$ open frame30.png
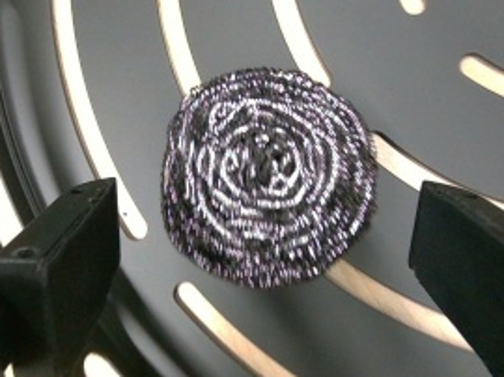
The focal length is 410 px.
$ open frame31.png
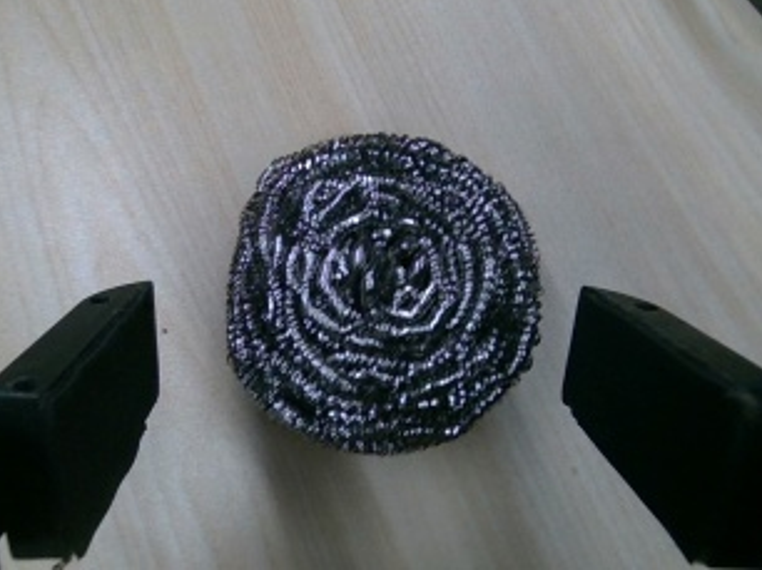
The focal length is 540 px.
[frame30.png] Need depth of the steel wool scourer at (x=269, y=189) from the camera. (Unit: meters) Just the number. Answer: 0.099
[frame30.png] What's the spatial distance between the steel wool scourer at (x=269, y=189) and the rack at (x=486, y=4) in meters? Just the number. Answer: 0.102
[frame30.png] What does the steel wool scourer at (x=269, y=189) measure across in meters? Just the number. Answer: 0.055
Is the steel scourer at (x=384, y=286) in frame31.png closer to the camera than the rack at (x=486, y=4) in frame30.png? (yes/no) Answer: Yes.
